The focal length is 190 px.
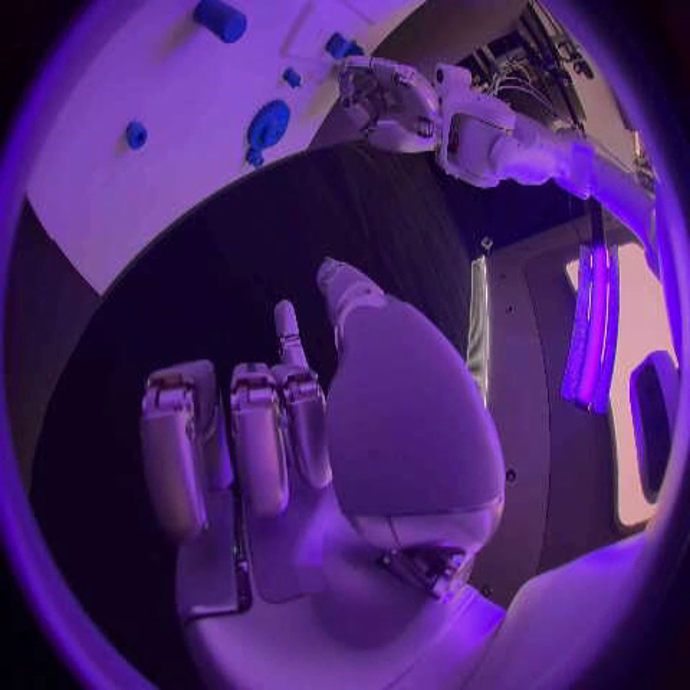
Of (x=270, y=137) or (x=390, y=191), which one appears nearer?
(x=270, y=137)

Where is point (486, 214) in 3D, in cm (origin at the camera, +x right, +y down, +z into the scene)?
(190.7, -135.5, 188.2)

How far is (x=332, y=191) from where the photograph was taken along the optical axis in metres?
0.788

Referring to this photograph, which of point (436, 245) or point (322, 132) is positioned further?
point (436, 245)

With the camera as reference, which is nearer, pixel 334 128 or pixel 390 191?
pixel 334 128

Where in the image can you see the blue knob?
(266, 125)

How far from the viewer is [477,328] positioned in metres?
1.689

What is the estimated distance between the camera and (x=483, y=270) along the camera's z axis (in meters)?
2.029

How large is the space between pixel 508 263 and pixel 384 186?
1.878m

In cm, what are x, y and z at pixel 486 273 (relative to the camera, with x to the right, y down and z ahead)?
(184.5, -71.5, 197.2)

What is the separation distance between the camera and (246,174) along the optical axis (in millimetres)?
236

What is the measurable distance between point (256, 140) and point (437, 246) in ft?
5.627

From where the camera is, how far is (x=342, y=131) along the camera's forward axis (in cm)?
35.6

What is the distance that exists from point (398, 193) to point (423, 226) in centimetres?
31.1

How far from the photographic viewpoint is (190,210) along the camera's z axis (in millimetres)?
187

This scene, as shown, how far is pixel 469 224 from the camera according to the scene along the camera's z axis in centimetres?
210.4

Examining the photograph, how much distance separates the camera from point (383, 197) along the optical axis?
1.079 meters

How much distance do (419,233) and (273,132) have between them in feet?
4.591
